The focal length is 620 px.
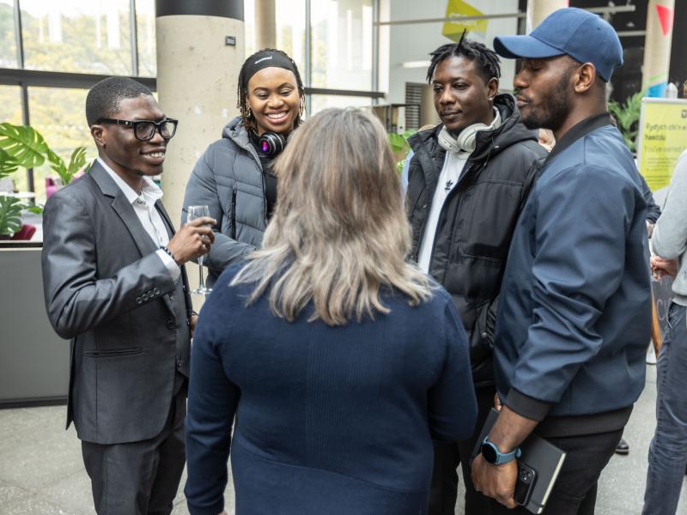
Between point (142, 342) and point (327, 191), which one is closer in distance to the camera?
point (327, 191)

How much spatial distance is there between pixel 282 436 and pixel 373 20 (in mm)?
15208

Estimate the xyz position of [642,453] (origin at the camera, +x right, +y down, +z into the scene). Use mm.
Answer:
(1804, 1183, 3710)

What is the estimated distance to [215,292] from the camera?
1.32 m

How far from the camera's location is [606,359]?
64.7 inches

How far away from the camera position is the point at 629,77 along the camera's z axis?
596 inches

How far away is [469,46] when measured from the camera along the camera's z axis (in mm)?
2327

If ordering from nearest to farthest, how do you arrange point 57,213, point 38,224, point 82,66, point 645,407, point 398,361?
point 398,361, point 57,213, point 645,407, point 38,224, point 82,66

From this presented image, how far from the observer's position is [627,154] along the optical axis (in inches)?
65.3

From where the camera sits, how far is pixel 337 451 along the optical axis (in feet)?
4.23

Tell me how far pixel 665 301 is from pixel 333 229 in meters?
4.06

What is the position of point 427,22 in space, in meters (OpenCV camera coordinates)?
(1.99, -5.59, 14.76)

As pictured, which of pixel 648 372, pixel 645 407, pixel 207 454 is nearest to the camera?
pixel 207 454

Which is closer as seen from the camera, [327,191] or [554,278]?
[327,191]

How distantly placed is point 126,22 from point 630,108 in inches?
385

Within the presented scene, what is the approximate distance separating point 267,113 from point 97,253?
3.42ft

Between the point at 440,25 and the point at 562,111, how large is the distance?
15.8m

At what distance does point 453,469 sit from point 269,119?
1.65m

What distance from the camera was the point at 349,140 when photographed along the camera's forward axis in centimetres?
126

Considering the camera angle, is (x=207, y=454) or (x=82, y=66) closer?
(x=207, y=454)

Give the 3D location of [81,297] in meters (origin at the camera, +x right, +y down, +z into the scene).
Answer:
(-0.75, 0.11, 1.81)

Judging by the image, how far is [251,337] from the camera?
1256 mm

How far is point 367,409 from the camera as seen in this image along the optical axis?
1.26 meters
